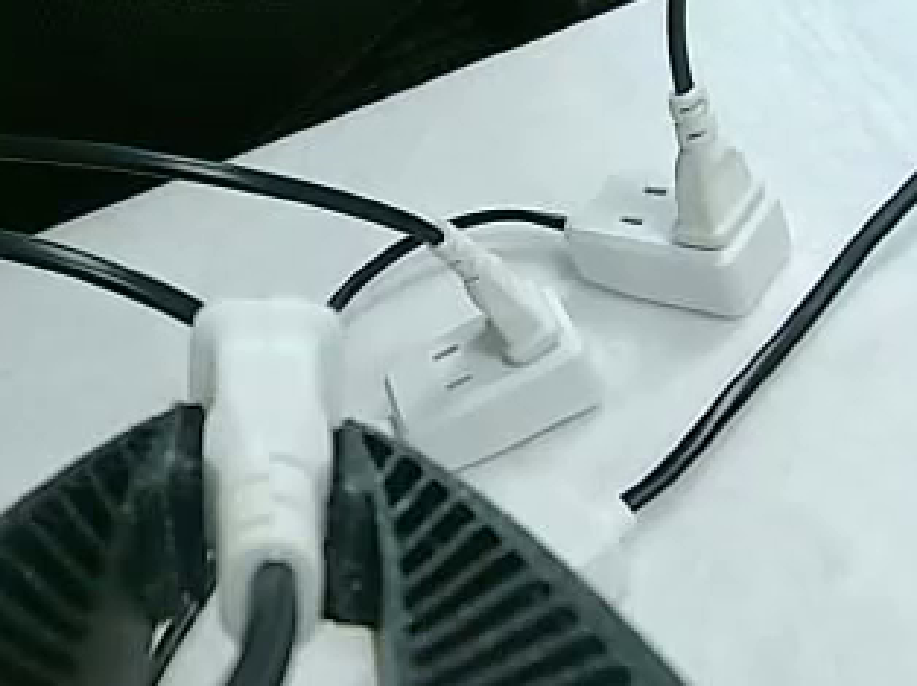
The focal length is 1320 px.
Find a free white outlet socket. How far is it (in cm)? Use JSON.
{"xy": [462, 401], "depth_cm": 32.0}
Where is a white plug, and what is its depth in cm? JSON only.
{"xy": [696, 240], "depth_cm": 32.0}
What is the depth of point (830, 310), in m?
0.32
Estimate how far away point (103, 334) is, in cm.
44.7
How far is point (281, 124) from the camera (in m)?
0.69
